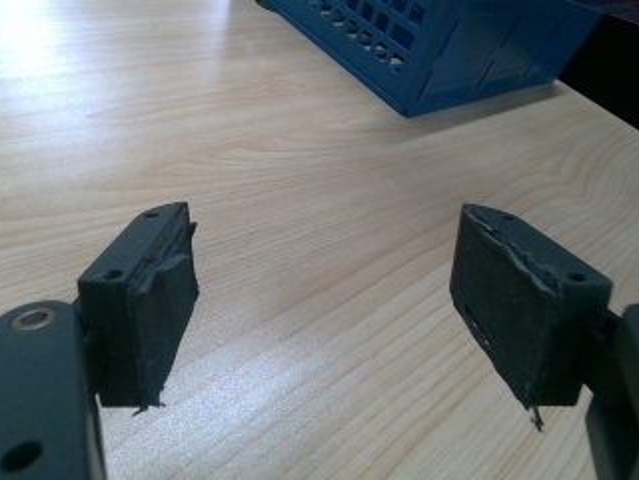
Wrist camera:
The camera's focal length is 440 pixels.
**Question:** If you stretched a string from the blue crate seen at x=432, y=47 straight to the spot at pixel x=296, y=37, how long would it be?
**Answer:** Around 133 millimetres

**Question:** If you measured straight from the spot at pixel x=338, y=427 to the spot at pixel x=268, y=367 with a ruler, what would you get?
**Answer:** Around 35 millimetres

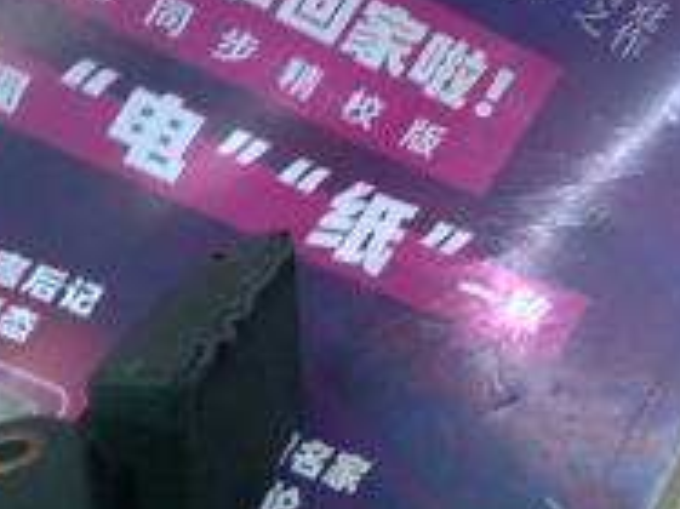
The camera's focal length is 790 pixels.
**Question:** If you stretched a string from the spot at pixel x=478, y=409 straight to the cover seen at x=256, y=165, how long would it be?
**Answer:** Around 45 millimetres

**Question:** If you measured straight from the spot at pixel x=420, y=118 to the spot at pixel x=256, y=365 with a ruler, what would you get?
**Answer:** Around 42 millimetres

